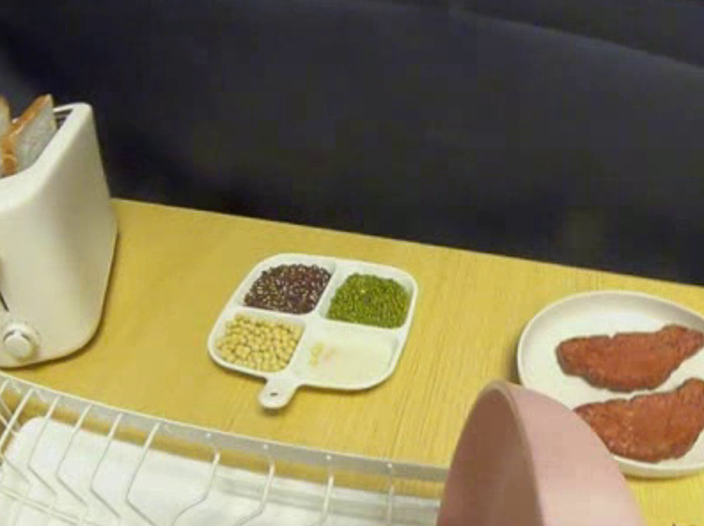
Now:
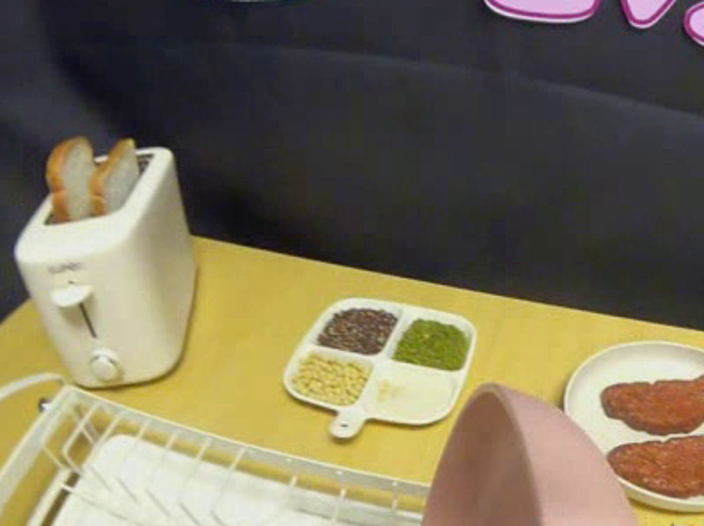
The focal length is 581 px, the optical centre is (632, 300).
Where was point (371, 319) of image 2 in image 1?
[302, 276]
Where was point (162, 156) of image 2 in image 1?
[80, 111]
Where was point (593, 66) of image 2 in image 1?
[543, 2]
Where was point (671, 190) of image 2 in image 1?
[624, 133]
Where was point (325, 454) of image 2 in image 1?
[254, 427]
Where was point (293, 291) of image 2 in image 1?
[219, 250]
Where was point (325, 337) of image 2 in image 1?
[253, 297]
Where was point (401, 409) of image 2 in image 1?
[337, 374]
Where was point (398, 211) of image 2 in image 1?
[331, 161]
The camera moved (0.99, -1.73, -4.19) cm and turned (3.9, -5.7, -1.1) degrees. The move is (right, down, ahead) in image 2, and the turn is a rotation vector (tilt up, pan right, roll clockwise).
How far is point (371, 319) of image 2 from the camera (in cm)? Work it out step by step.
Same point in image 1: (302, 276)
Lens distortion: too large to triangulate
Depth by eye ≈ 49.0 cm
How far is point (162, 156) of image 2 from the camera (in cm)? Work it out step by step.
Same point in image 1: (80, 111)
Lens distortion: too large to triangulate
Depth by eye ≈ 39.5 cm
